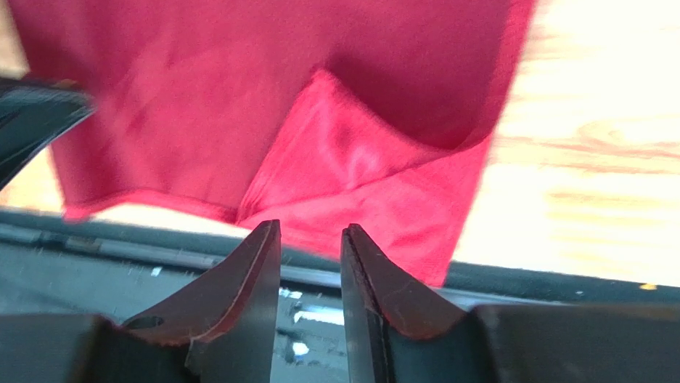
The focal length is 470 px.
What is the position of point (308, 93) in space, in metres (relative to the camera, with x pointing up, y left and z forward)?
(0.043, 0.014, 0.204)

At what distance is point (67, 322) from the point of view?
3.3cm

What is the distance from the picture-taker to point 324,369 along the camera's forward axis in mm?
321

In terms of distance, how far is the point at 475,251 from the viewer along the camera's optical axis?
9.30 inches

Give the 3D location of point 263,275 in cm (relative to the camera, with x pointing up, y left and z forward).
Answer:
(-2.0, 1.8, 11.0)

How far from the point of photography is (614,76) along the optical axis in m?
0.17

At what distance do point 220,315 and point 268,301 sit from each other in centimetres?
4.4

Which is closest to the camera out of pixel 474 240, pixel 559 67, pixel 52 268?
pixel 559 67

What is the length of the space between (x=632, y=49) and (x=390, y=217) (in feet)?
0.38

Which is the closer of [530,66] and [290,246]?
[530,66]

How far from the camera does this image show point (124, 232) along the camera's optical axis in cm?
31.3

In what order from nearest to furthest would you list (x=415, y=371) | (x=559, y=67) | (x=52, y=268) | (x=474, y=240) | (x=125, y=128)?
(x=415, y=371)
(x=559, y=67)
(x=474, y=240)
(x=125, y=128)
(x=52, y=268)

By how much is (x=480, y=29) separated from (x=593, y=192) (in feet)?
0.28

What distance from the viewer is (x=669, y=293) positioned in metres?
0.22

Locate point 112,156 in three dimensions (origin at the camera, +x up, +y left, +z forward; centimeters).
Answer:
(2.1, 13.4, 26.7)

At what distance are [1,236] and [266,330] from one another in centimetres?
36.1

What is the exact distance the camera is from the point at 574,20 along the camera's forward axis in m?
0.17

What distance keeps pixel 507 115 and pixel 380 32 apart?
61mm

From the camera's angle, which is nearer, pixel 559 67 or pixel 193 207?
pixel 559 67

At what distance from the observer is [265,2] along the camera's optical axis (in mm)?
192

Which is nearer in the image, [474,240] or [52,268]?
[474,240]

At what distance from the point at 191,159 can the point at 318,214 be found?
79 mm

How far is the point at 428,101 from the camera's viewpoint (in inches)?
7.79
